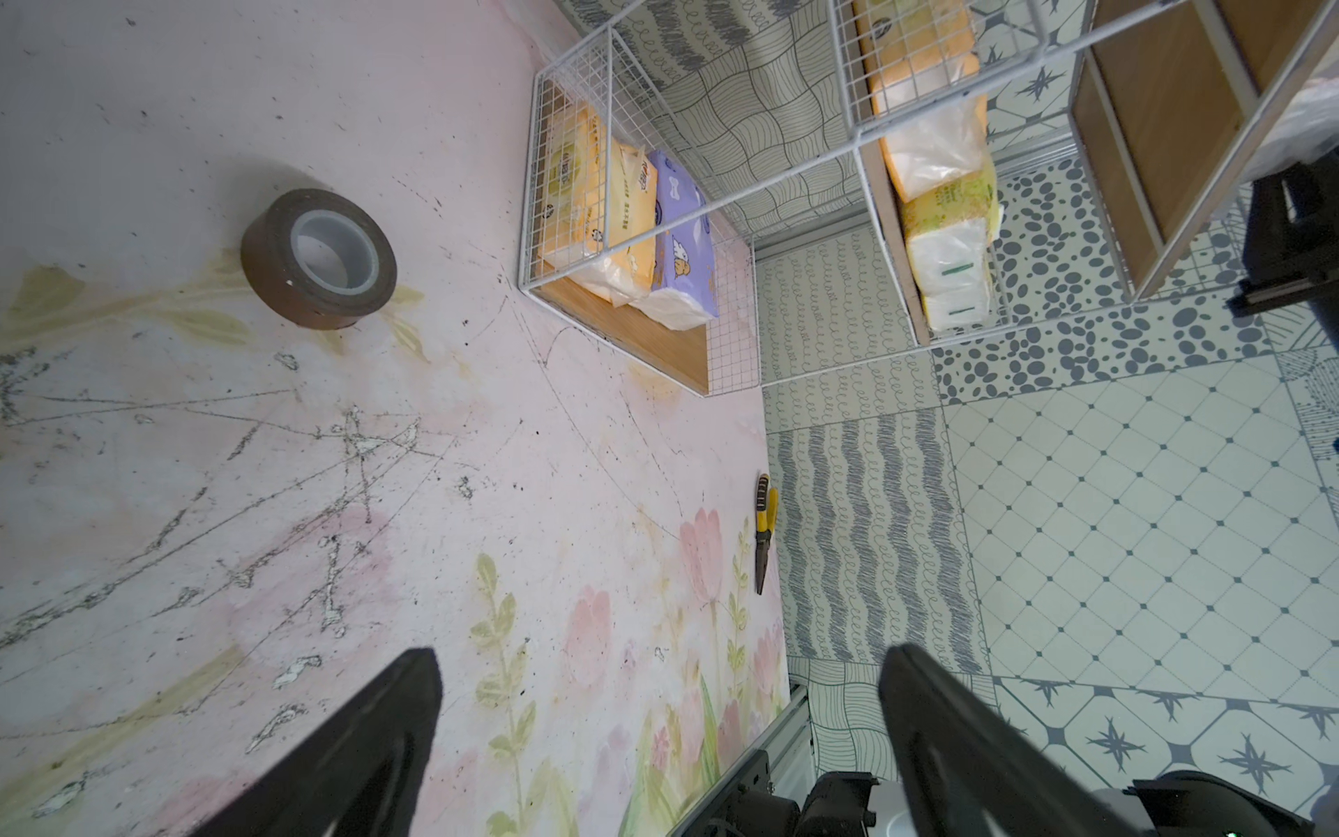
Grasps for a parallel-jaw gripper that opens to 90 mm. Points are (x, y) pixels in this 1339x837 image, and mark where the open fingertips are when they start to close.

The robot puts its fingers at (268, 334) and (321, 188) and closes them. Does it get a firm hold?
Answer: Yes

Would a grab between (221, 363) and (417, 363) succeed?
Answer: No

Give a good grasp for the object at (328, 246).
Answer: [[243, 187], [378, 333]]

